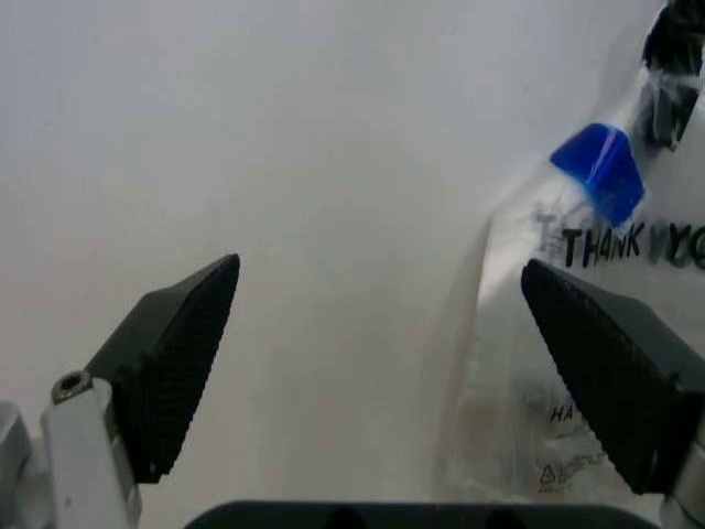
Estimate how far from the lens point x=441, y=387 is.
17.2in

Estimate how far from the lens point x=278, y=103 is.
14.4in

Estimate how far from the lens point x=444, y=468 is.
17.7in

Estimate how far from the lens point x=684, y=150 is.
15.2in

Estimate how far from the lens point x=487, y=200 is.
15.7in

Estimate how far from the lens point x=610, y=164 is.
14.1in

